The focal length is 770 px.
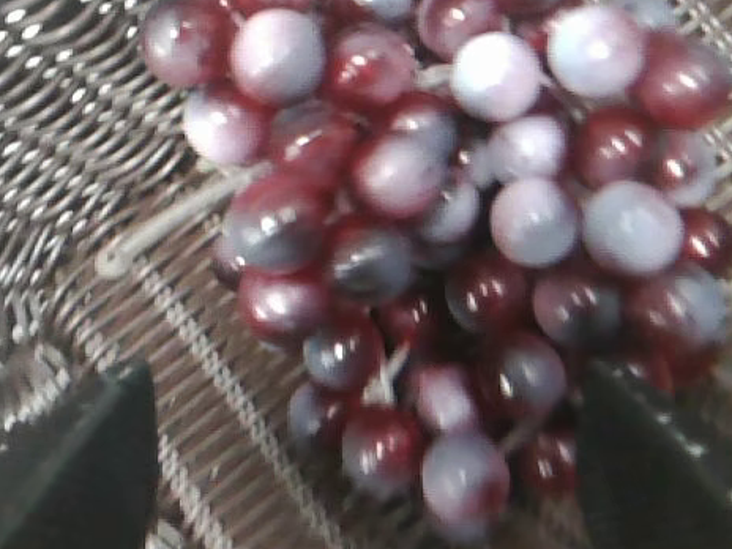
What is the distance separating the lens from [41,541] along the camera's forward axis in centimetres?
8.4

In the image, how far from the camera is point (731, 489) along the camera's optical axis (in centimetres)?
8.5

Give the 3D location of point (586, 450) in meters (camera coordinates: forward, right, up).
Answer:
(0.118, 0.032, -0.026)

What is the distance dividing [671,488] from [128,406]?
6.9 centimetres

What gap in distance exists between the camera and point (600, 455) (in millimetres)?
112

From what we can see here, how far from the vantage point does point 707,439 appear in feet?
0.32

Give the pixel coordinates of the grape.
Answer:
[450, 196]

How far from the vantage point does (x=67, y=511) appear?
0.09 m

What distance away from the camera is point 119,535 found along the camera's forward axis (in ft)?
0.35

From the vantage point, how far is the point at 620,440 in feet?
0.34

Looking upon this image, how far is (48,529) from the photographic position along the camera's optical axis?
85mm

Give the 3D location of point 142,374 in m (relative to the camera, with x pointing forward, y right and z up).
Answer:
(0.114, -0.033, -0.014)

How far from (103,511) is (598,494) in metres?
0.07
